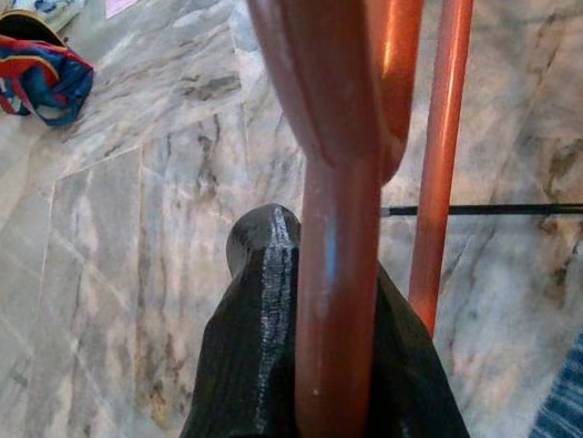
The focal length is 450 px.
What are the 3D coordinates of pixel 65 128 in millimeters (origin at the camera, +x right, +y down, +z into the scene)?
(-684, -275, 1328)

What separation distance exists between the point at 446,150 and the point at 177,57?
1.222m

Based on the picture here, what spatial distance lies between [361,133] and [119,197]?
1.170 metres

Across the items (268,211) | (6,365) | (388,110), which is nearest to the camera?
(388,110)

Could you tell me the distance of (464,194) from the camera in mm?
840

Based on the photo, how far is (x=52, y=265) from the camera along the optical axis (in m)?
1.138

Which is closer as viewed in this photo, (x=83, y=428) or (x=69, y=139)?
(x=83, y=428)

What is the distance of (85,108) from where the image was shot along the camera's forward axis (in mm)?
1326

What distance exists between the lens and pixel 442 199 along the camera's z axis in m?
0.183

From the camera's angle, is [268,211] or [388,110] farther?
[268,211]

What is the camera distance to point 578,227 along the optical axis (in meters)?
0.757

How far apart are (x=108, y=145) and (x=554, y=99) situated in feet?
3.485

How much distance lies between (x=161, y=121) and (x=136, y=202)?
0.771 feet

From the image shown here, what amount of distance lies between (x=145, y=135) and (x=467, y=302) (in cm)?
88.4

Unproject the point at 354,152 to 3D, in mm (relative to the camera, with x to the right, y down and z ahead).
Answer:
(9, -9, 64)

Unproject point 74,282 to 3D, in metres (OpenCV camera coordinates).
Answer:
(-0.544, 0.159, 1.091)

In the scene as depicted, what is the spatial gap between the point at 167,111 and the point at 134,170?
0.183 metres

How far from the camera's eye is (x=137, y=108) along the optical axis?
124.2 centimetres

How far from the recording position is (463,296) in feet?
2.535

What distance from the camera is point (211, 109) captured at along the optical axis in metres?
1.140

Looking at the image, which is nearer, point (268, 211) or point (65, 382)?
point (268, 211)

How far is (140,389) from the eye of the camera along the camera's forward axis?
0.918m

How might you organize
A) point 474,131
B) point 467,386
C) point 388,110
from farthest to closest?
1. point 474,131
2. point 467,386
3. point 388,110
